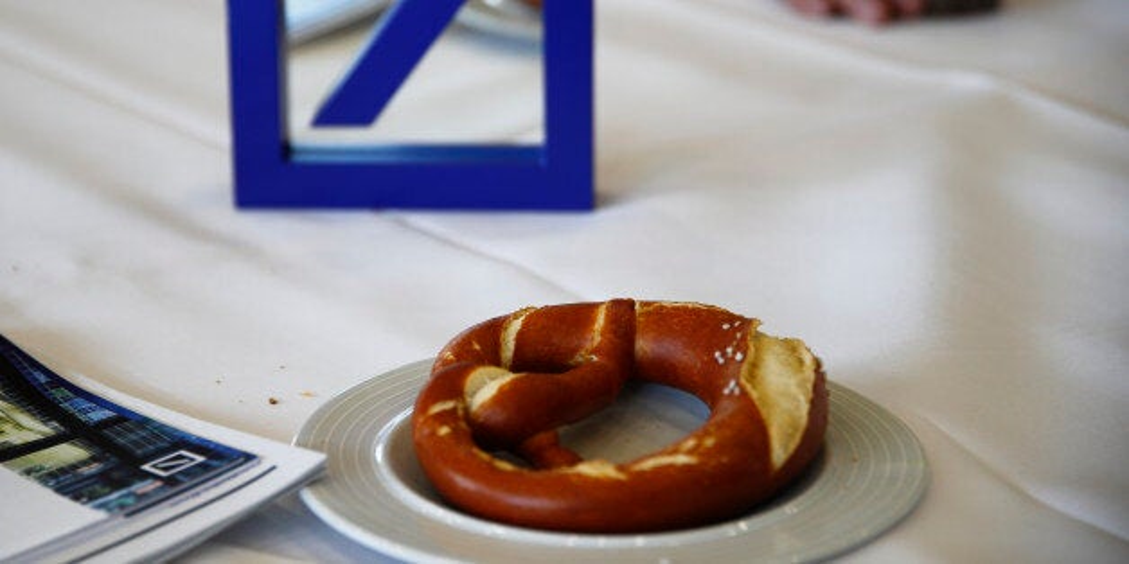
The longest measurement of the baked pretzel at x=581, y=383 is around 5.1 inches.
